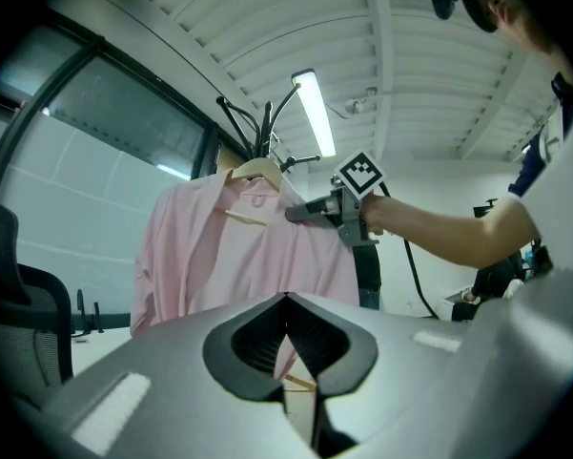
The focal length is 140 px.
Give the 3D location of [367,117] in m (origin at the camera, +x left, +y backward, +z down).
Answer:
(-1.102, -1.501, -1.522)

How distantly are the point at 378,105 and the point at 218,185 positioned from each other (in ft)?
6.828

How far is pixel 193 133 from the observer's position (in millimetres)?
1217

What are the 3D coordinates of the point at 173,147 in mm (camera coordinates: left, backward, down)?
(1073, -1051, -775)

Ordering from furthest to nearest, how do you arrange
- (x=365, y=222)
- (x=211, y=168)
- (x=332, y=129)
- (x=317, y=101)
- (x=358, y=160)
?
(x=332, y=129) → (x=211, y=168) → (x=317, y=101) → (x=365, y=222) → (x=358, y=160)

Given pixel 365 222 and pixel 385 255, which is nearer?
pixel 365 222

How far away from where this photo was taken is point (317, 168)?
8.648 ft

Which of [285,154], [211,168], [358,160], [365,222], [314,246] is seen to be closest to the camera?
[358,160]

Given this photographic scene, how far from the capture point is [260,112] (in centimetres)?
153.7

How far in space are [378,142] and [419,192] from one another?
1084 mm

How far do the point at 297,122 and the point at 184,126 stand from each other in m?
1.426

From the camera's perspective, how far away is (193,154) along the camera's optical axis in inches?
49.32

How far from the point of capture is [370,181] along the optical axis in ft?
0.636

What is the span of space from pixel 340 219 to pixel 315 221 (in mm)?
51

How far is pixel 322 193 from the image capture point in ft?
8.227

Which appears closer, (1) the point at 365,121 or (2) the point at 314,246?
(2) the point at 314,246

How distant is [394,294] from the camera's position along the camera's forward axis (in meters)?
1.803

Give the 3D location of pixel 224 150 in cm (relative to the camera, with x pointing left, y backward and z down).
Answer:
(77.3, -157.4, -98.1)

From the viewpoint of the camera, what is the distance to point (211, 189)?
0.281 m

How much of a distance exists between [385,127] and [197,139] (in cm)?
230.4

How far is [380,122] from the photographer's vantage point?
1.360 m

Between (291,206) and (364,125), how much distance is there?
2269 mm

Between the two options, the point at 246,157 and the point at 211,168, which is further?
the point at 246,157
